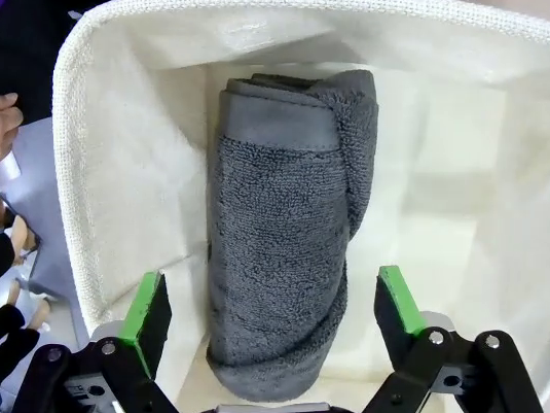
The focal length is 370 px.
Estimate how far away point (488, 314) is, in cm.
20.2
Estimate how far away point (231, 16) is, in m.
0.115
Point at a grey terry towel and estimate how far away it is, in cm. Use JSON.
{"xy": [291, 183], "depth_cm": 17.2}
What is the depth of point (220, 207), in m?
0.190
